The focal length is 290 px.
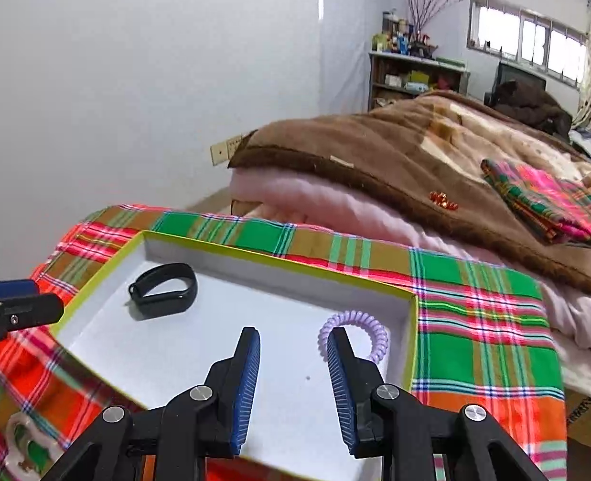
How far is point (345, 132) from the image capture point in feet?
1.700

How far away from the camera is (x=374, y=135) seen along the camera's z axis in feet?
1.776

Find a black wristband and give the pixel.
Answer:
(163,290)

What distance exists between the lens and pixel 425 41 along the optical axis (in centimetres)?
179.7

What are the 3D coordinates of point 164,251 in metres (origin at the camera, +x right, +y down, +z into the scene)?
(-0.138, 0.010, 0.289)

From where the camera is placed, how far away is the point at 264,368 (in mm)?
199

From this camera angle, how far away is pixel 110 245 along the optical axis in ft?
1.035

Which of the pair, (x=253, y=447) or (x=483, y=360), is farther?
(x=483, y=360)

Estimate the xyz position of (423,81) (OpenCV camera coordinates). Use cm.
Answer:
(95.6, -120.9, 183.2)

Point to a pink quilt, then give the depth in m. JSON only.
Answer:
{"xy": [317, 195], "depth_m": 0.439}

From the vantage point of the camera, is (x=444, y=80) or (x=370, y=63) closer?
(x=444, y=80)

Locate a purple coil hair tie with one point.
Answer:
[363,332]

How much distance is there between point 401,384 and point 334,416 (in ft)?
0.163

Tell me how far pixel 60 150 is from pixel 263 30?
3.186 ft

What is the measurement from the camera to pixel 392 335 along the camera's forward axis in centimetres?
21.5

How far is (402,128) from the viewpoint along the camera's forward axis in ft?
1.949

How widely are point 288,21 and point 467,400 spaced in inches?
61.20

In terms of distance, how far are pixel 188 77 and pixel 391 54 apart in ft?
5.145

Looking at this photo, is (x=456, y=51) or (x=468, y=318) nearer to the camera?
(x=468, y=318)

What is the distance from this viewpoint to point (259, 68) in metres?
1.163
